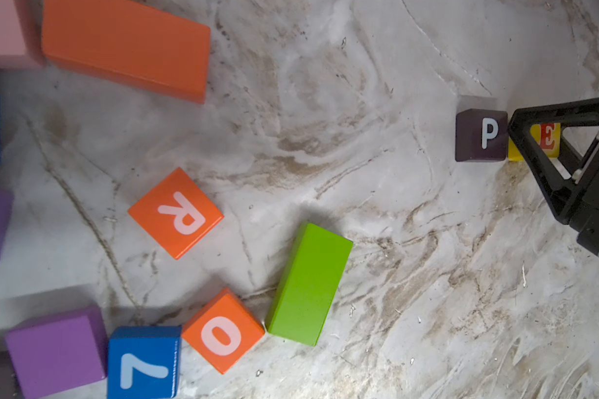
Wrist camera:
real length of the plain green bar at (313, 273): 5.9 cm
the plain green bar at (313, 273) span across: 3.1 cm
